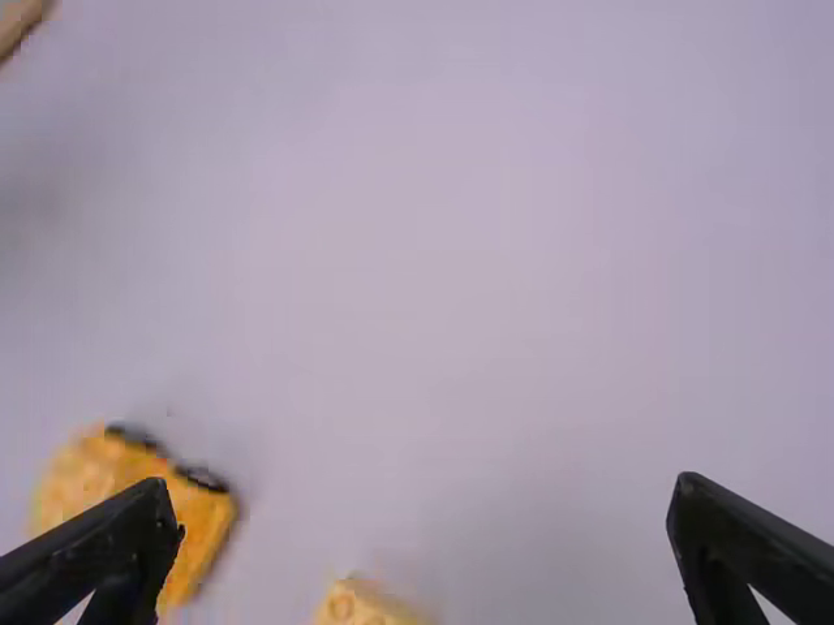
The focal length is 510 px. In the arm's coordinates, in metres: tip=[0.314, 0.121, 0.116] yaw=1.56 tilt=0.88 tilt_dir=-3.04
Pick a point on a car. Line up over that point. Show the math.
Car: pixel (117, 455)
Going straight down, the gripper lands at: (471, 527)
Offset right in the image ~ -0.155 m
Offset up in the image ~ 0.030 m
Image right, in the arm's axes = (cos(yaw), sin(yaw)) = (cos(1.56), sin(1.56)) = (0.011, 1.000)
Image up, in the arm's axes = (-sin(yaw), cos(yaw)) = (-1.000, 0.011)
Move = offset right * image right + offset up * image up = -0.155 * (0.011, 1.000) + 0.030 * (-1.000, 0.011) = (-0.032, -0.155) m
Target = tip + move = (0.314, 0.121) + (-0.032, -0.155) = (0.282, -0.034) m
Length of the move = sqrt((-0.032)**2 + (-0.155)**2) = 0.158 m
Already lined up (within 0.02 m)? 0.158 >= 0.02, so no
